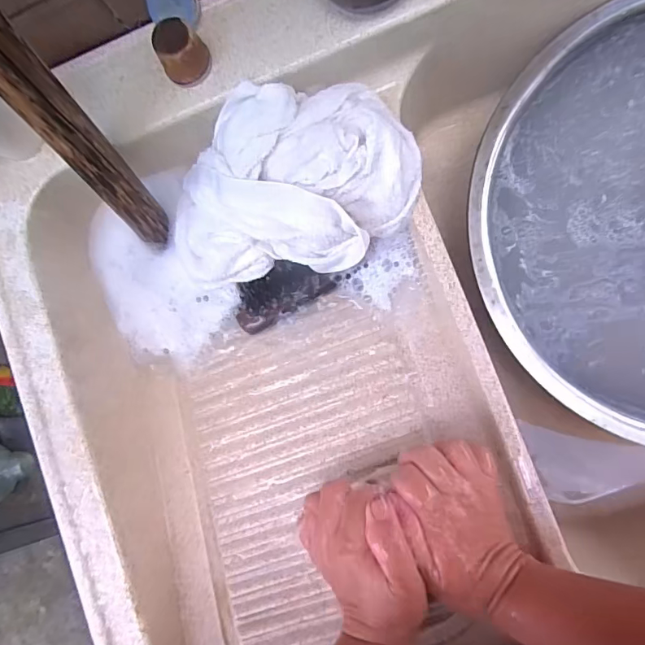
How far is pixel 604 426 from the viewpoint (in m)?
0.408

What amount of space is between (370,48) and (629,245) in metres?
0.293

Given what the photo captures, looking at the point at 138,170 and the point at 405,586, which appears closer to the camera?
the point at 405,586

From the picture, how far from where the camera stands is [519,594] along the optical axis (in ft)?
1.055

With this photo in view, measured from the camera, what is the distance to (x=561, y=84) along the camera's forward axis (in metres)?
0.434

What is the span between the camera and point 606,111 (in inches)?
17.19

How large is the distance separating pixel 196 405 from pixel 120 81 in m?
0.296

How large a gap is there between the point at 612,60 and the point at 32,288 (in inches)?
21.69

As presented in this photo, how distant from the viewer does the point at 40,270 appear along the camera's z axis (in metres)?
0.398

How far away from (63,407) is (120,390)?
0.062m

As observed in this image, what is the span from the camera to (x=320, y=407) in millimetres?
443

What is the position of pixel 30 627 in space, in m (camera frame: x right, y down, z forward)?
(-0.752, 0.786, 1.222)

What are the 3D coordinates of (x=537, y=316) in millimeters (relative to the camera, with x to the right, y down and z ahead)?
(200, -5, 442)

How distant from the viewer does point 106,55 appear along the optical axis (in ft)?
1.275

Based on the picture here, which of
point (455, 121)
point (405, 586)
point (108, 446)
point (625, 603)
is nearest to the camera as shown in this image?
point (625, 603)

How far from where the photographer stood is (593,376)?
437 mm

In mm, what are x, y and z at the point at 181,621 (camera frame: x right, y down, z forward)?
(-123, 262, 415)

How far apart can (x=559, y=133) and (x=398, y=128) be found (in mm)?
176

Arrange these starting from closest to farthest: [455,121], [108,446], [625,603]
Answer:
[625,603], [108,446], [455,121]

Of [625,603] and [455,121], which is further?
[455,121]

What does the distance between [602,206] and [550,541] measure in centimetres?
29.9

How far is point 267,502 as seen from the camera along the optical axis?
430 mm

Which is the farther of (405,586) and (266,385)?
(266,385)
